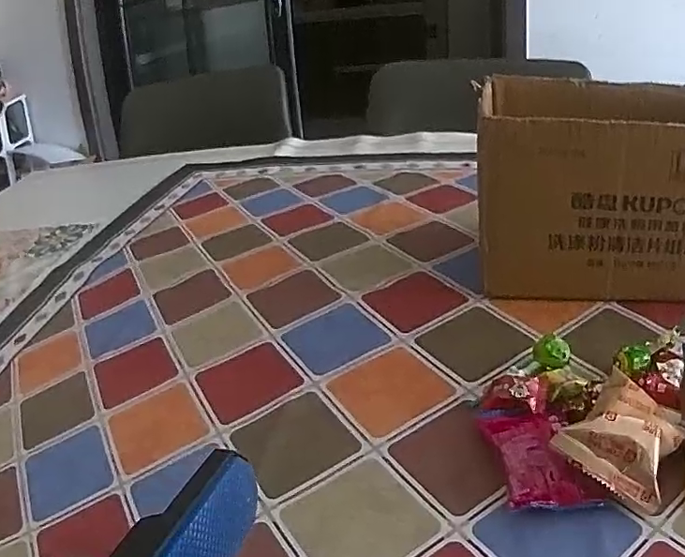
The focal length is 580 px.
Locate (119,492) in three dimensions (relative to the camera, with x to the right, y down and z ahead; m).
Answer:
(-0.147, 0.129, 0.328)

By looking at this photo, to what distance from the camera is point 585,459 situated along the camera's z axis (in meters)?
0.257

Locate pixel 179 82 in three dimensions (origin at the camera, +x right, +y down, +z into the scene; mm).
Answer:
(-339, -377, 1070)

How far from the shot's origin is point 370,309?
18.25 inches

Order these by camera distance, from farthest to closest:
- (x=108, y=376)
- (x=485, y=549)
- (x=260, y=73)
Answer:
1. (x=260, y=73)
2. (x=108, y=376)
3. (x=485, y=549)

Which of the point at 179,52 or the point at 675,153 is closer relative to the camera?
the point at 675,153

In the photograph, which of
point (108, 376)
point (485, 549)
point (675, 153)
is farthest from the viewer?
point (108, 376)

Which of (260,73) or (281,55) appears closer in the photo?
(260,73)

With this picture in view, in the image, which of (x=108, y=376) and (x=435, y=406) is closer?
(x=435, y=406)

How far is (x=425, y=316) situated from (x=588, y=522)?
0.218 m

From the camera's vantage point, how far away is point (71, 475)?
13.61 inches

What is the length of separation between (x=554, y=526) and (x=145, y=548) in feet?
0.786

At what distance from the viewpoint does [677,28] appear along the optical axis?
1269 millimetres

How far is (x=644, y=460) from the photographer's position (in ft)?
0.810

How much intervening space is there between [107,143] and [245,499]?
7.087 feet

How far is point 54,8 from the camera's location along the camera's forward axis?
174.9 centimetres

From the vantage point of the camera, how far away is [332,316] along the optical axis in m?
0.463

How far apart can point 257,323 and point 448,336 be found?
0.516ft

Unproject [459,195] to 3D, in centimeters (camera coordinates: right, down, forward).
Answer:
(13.3, -9.6, 64.7)

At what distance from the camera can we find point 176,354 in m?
0.449

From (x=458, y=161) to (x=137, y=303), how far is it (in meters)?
0.451

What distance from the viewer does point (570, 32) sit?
136.7cm

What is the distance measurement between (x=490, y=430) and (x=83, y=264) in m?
0.508
